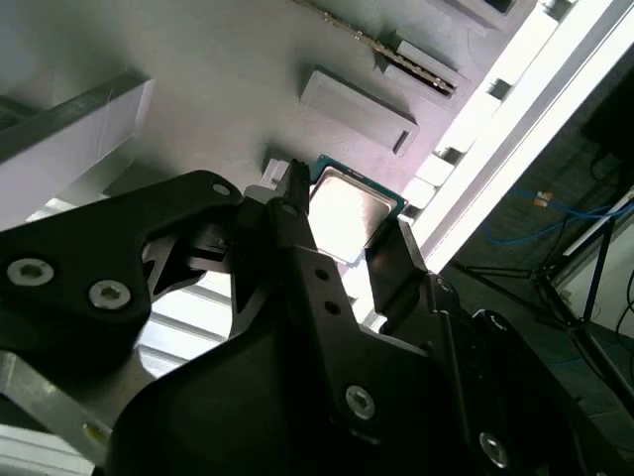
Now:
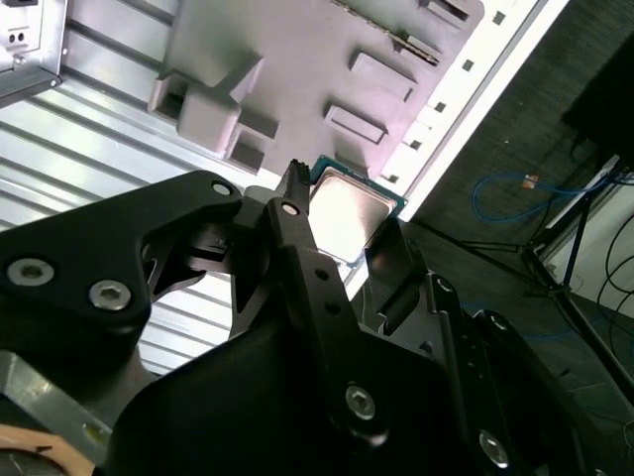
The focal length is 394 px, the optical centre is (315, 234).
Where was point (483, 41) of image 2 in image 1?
[530, 49]
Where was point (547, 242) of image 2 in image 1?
[561, 266]
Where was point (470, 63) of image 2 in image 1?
[504, 88]
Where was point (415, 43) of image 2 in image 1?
[411, 54]
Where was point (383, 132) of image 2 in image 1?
hidden
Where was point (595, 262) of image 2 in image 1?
[615, 288]
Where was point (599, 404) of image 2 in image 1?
[613, 432]
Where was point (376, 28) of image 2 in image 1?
[343, 27]
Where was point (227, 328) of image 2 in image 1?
hidden
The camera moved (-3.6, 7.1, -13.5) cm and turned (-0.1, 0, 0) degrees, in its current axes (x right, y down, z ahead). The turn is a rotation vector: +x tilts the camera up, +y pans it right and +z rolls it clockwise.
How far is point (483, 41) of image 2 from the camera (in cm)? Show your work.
In image 1: (530, 49)
Lens distortion: small
With the camera's turn undone = (530, 49) rotated by (0.1, 0, 0) degrees = (530, 48)
Parallax in x = 530 − 483 = 47 px
Pixels from centre = 530 − 315 = 215 px
Depth = (focal length × move right − pixels from centre × move ahead) ÷ parallax = (394 × (-3.6) − 215 × (-13.5)) ÷ 47 = (-1418.4 − (-2902.5)) ÷ 47 = 1484.1 ÷ 47 = 31.6 cm
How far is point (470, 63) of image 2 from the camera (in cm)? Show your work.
In image 1: (504, 88)
Lens distortion: small
With the camera's turn undone = (504, 88) rotated by (0.1, 0, 0) degrees = (504, 87)
Parallax in x = 504 − 470 = 34 px
Pixels from centre = 504 − 315 = 189 px
Depth = (focal length × move right − pixels from centre × move ahead) ÷ parallax = (394 × (-3.6) − 189 × (-13.5)) ÷ 34 = (-1418.4 − (-2551.5)) ÷ 34 = 1133.1 ÷ 34 = 33.3 cm
